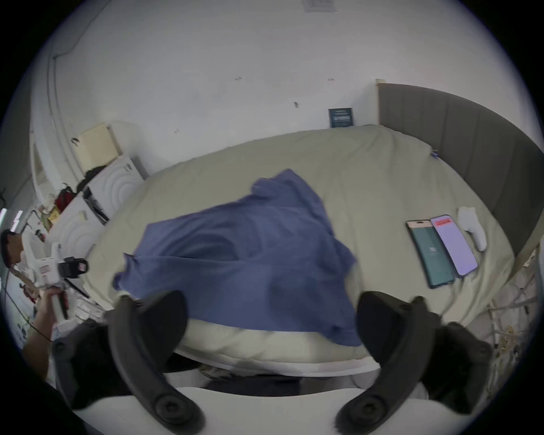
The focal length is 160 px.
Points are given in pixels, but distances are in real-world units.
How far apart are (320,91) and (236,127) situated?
665mm

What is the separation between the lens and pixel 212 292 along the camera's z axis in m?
0.26

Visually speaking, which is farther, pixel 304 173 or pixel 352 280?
pixel 304 173

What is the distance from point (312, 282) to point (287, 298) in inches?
1.95

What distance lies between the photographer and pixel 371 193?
1.246 ft

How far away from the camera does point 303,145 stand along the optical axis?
2.394 ft

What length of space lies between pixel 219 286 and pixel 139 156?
179.3 centimetres

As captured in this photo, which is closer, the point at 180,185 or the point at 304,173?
the point at 304,173

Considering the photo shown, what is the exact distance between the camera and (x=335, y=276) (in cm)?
25.1

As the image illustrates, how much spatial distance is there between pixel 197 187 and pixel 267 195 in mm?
384

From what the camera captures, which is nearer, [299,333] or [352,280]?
[299,333]

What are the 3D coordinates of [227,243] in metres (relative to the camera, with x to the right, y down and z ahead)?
(-0.105, 0.061, 0.363)

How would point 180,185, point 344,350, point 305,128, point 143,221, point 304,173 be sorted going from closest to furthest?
point 344,350, point 304,173, point 143,221, point 180,185, point 305,128

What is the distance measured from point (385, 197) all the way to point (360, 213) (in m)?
0.10

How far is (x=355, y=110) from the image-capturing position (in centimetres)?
88.5

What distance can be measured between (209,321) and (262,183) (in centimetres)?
40.3

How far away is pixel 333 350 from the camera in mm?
173

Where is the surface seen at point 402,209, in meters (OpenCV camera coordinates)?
(0.322, -0.019, 0.314)

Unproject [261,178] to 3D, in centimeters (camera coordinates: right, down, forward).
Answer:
(-3.4, -13.0, 52.7)

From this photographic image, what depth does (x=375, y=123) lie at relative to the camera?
904mm

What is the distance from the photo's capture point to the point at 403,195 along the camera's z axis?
1.113ft

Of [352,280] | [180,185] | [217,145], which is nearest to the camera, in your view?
[352,280]

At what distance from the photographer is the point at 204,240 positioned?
38.7 cm
